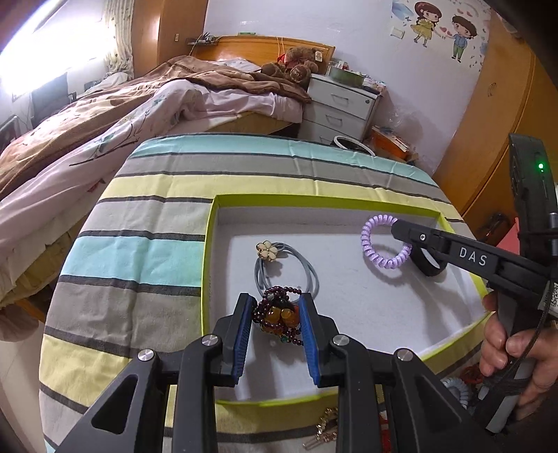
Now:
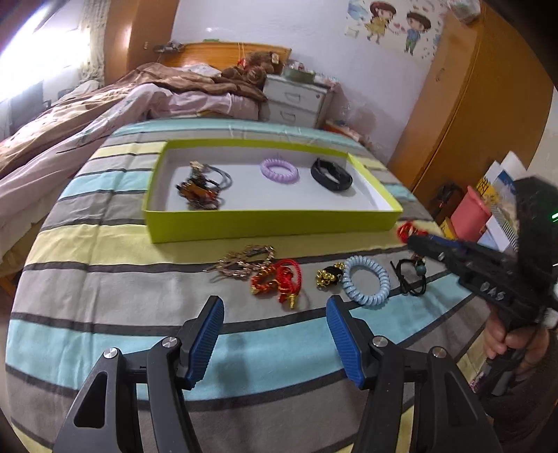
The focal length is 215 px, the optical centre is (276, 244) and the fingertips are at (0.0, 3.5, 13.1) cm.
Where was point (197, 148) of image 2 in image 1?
[259, 207]
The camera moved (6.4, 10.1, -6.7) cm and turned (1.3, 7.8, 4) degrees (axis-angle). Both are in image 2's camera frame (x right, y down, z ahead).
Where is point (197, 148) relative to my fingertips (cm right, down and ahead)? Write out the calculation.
Match in image 1: (259, 207)
Lens distortion: too large to triangulate
Estimated depth ≈ 25.0 cm
Right of the camera ≈ -10.5 cm
Down from the camera ≈ -12.7 cm
From the fingertips = (right, down, depth) − fingertips = (-10.5, -12.7, 25.0) − (0.0, 3.5, 13.1) = (-10.5, -16.2, 11.9) cm
Between the fingers? no
